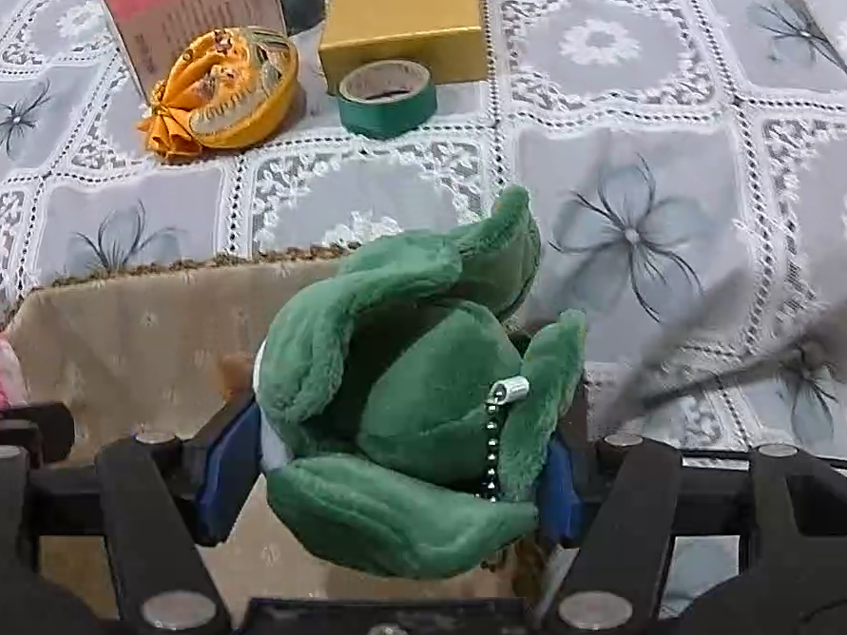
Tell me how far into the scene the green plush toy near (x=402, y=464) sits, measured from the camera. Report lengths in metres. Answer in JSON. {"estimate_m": 0.12}
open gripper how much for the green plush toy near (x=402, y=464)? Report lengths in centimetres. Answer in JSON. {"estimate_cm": 6}
